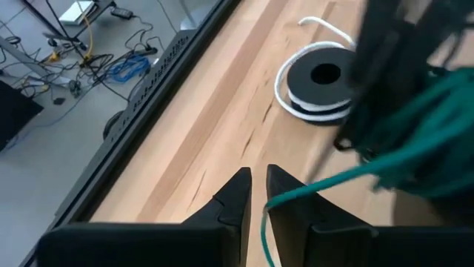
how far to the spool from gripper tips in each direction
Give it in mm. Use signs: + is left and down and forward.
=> (-58, -22, 107)
